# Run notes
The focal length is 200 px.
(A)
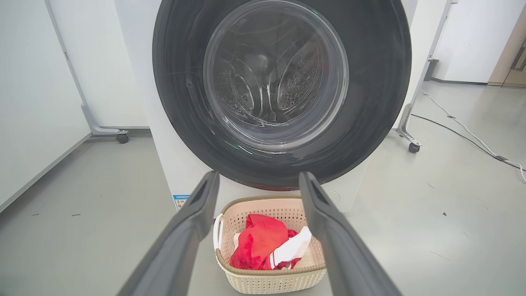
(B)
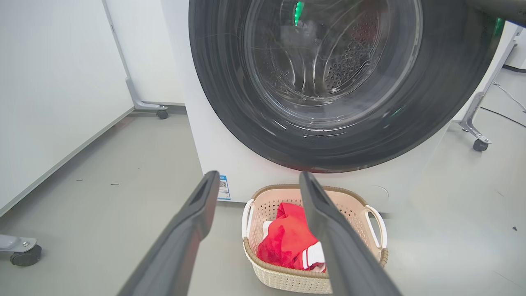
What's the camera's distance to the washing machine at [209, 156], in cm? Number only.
51.6
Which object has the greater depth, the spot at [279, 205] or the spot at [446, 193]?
spot at [446, 193]
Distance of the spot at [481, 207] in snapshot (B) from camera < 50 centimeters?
No
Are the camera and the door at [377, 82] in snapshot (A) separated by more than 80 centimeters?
No
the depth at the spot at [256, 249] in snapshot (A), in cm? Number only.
43.2
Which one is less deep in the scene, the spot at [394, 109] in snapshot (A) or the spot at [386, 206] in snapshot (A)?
spot at [394, 109] in snapshot (A)
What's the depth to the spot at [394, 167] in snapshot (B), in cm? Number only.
46.3
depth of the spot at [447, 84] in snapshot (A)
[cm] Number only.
246.4
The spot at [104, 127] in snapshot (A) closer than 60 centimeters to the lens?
No
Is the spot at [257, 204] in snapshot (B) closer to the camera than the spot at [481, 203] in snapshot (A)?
Yes
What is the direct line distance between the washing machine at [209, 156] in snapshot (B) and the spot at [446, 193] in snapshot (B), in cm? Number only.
77.0
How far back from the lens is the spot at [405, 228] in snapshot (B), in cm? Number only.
54.3
